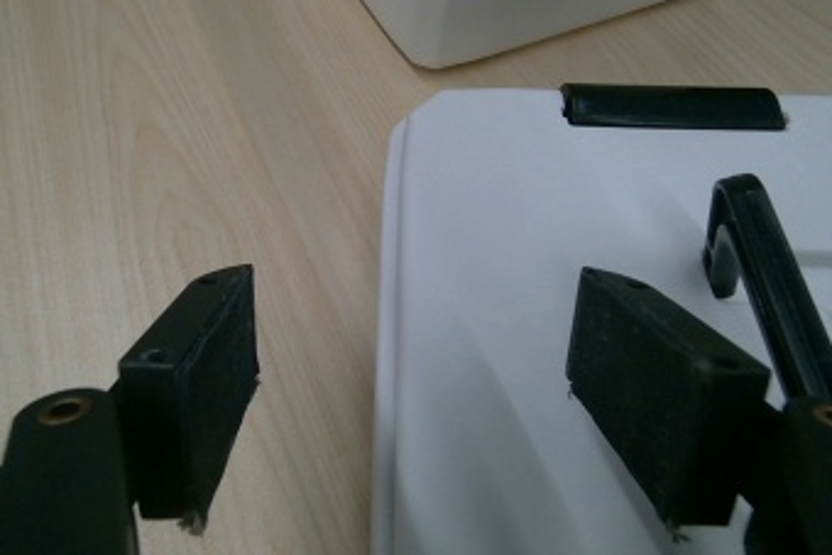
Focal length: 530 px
1. Tell me how far into the scene the lid sits, measured from the camera.
Roughly 15.2 cm.
2. What's the physical length of the black latch?
Roughly 6.8 cm.
3. What's the depth to the black latch?
Roughly 16.8 cm.
4. I'd like the distance from the camera to the black handle.
Roughly 8.7 cm.
